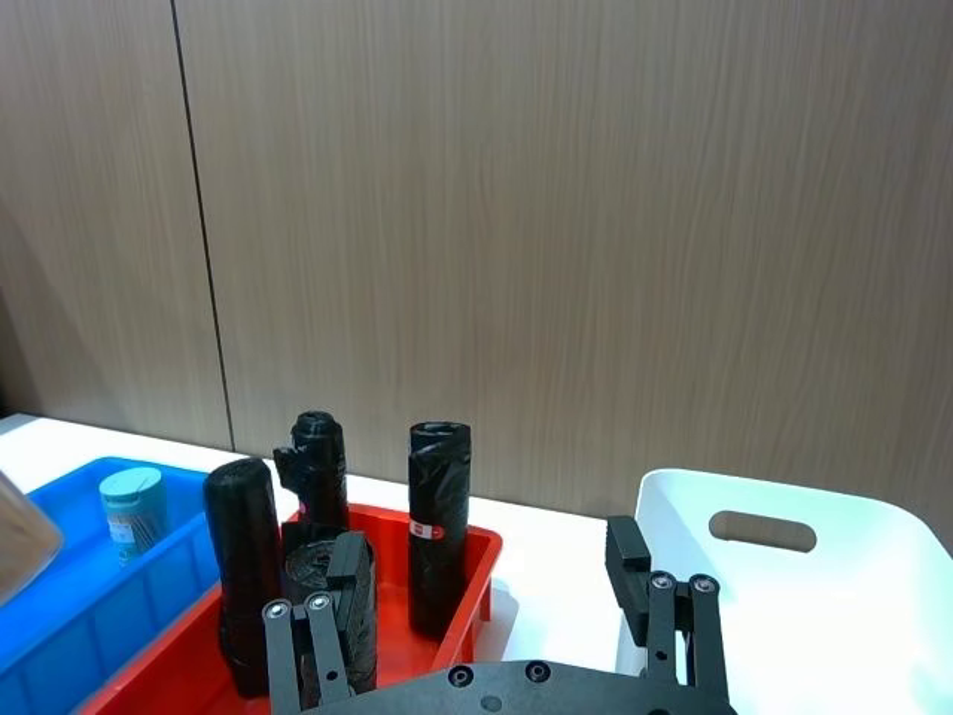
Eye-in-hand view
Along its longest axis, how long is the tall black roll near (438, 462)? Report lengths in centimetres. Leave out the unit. 16.5
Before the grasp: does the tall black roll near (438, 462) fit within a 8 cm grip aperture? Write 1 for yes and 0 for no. 1
